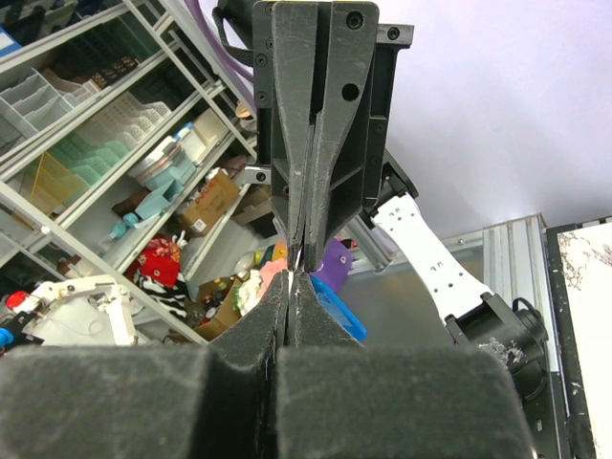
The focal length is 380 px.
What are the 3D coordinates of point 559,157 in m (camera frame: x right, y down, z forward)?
(0.373, -0.110, 0.551)

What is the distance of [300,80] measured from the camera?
6.65 inches

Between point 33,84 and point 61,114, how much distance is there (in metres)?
0.173

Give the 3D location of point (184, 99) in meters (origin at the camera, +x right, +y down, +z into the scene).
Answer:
(-0.856, -0.904, 2.566)

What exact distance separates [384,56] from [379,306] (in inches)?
22.91

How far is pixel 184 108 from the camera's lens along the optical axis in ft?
7.798

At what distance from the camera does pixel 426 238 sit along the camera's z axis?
0.479 metres

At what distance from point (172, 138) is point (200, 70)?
0.600 meters

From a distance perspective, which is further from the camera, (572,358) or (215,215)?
(215,215)

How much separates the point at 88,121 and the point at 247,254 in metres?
1.354

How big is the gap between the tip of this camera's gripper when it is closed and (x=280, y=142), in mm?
81

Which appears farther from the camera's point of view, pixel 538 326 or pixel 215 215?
pixel 215 215

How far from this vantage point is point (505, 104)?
524 millimetres

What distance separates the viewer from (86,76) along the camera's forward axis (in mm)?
2068

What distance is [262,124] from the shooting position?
0.212 m

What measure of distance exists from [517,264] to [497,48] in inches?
12.72

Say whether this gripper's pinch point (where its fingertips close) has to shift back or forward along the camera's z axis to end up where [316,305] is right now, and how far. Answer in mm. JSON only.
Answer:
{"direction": "back", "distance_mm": 41}

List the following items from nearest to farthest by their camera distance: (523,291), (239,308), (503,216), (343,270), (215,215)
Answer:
(523,291)
(503,216)
(343,270)
(239,308)
(215,215)

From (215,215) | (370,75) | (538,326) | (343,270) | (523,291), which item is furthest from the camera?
(215,215)

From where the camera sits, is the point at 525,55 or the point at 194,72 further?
the point at 194,72

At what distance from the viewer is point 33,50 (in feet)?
5.758

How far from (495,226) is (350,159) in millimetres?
578

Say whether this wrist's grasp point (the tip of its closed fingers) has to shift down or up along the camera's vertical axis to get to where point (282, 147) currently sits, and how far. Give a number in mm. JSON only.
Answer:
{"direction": "up", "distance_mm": 63}

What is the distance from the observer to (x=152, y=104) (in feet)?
7.643

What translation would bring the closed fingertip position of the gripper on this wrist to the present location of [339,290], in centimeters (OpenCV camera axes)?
(7.5, 10.9, 67.6)

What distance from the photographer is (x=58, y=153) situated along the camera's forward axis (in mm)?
1835

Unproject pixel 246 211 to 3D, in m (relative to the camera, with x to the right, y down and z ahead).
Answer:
(-0.463, -0.146, 2.789)
